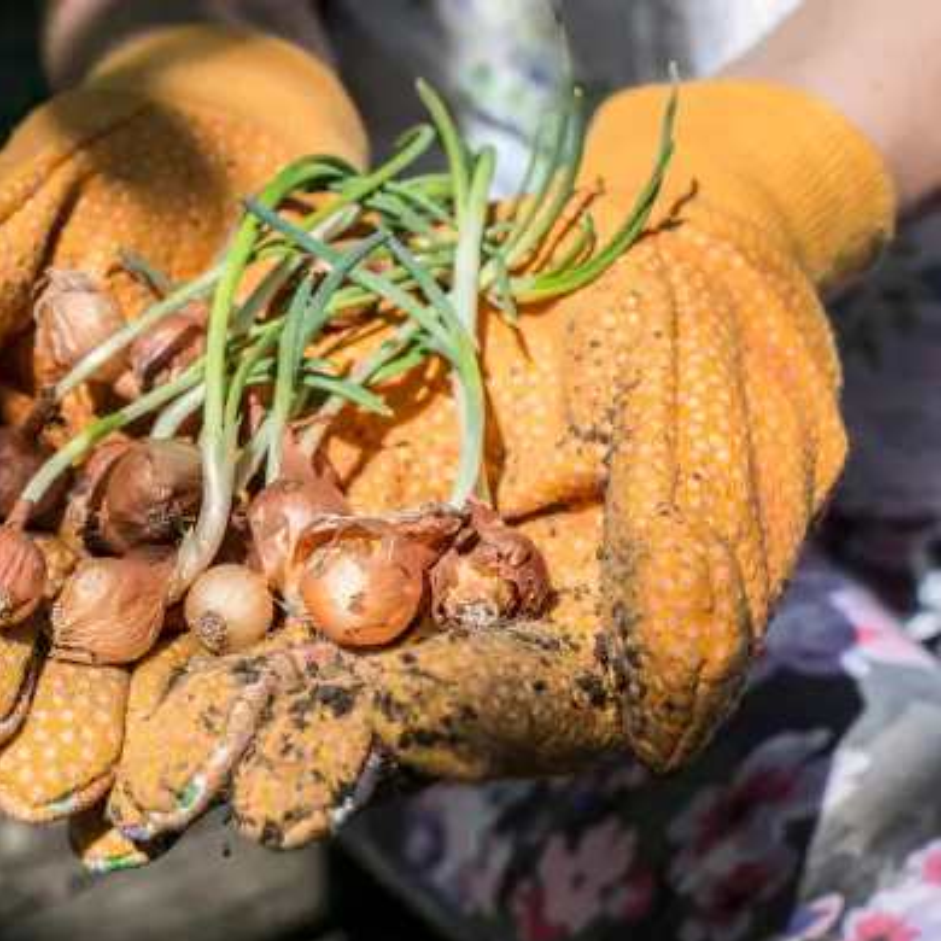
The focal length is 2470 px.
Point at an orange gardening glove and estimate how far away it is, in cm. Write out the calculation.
Position in the image: (594, 474)
Endpoints: (117, 864), (869, 148)
Size in pixels = √((869 − 117)² + (864 − 148)²) = 1038 px
Real size ≈ 20.6 cm
Distance from the camera = focal length × real size ÷ size in pixels = 2470 × 20.6 ÷ 1038 = 49.0 cm
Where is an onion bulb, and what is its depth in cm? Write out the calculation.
Position in the image: (360, 580)
Endpoints: (302, 536), (413, 616)
Size in pixels = √((413 − 302)² + (616 − 536)²) = 137 px
Real size ≈ 2.7 cm
Distance from the camera = focal length × real size ÷ size in pixels = 2470 × 2.7 ÷ 137 = 48.7 cm
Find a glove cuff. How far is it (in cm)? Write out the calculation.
Position in the image: (758, 167)
Endpoints: (601, 107), (893, 220)
Size in pixels = √((893 − 601)² + (220 − 107)²) = 313 px
Real size ≈ 7.2 cm
Distance from the camera = focal length × real size ÷ size in pixels = 2470 × 7.2 ÷ 313 = 56.8 cm
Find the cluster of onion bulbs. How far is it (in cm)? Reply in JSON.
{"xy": [162, 495], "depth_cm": 50.8}
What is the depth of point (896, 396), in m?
0.64
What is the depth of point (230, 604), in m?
0.50
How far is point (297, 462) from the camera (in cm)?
52.4
